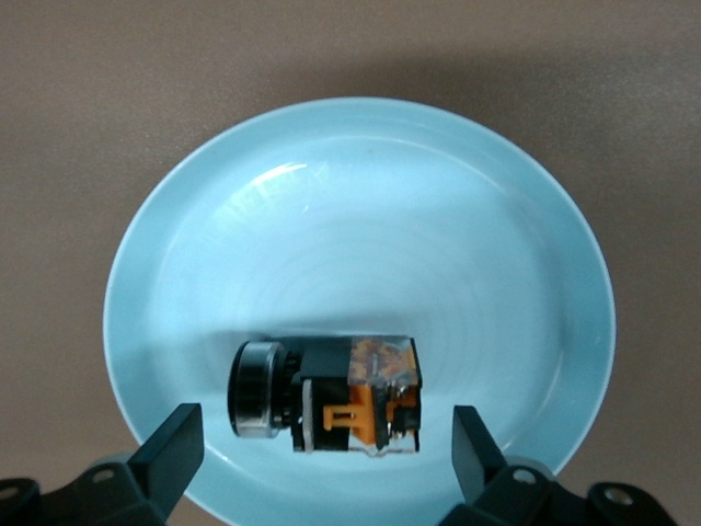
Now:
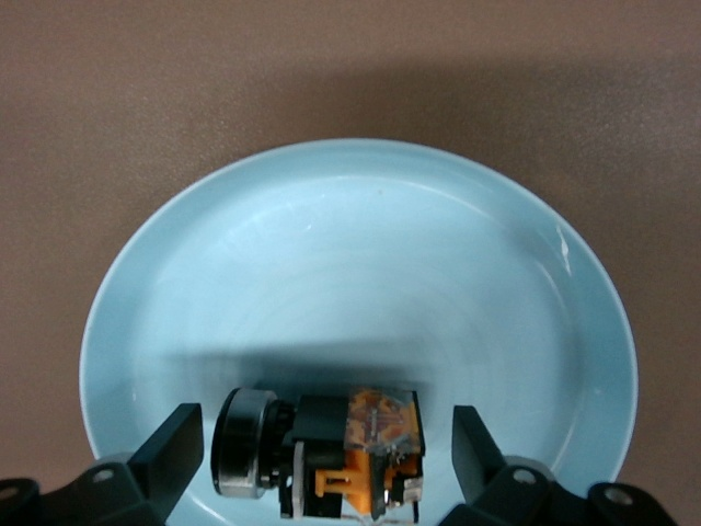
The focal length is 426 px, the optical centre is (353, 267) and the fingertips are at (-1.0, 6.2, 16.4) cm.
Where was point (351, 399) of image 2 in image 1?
[353, 346]
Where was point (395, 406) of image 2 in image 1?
[395, 350]
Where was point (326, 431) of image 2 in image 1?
[331, 369]
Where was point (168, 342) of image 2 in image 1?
[182, 308]
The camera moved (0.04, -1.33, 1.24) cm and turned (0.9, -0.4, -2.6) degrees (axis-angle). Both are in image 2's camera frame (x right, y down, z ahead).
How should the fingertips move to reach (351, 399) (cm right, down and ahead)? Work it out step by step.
Match in image 1: (353, 346)
Lens distortion: small
Without the rotation = (353, 346) rotated by (-0.9, 0.4, 2.6) degrees = (352, 353)
Disparity in y = 353 − 399 = -46 px
Pixels from centre = 353 − 267 = 86 px
Depth = (focal length × move down − pixels from centre × move ahead) / disparity = (426 × (-1.33) − 86 × 1.24) / (-46) = (-566.58 − 106.64) / (-46) = -673.22 / (-46) = 14.6 cm
Right of the camera = (x − centre x) × depth / focal length = (351 − 353) × 14.6 / 426 = -0.1 cm
Down from the camera = (y − centre y) × depth / focal length = (399 − 267) × 14.6 / 426 = 4.5 cm
From the fingertips = (right, down, depth) − fingertips = (-0.1, 4.5, 14.6) − (-1.0, 6.2, 16.4) = (0.9, -1.7, -1.8) cm
Would closing now pinch that exact spot? maybe
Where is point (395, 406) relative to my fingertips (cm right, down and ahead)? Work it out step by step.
Match in image 1: (395, 350)
Lens distortion: small
Without the rotation = (395, 350) rotated by (-0.9, 0.4, 2.6) degrees = (394, 359)
Disparity in y = 359 − 406 = -47 px
Pixels from centre = 359 − 267 = 92 px
Depth = (focal length × move down − pixels from centre × move ahead) / disparity = (426 × (-1.33) − 92 × 1.24) / (-47) = (-566.58 − 114.08) / (-47) = -680.66 / (-47) = 14.5 cm
Right of the camera = (x − centre x) × depth / focal length = (395 − 353) × 14.5 / 426 = 1.4 cm
Down from the camera = (y − centre y) × depth / focal length = (406 − 267) × 14.5 / 426 = 4.7 cm
From the fingertips = (right, down, depth) − fingertips = (1.4, 4.7, 14.5) − (-1.0, 6.2, 16.4) = (2.4, -1.5, -1.9) cm
Would closing now pinch that exact spot? maybe
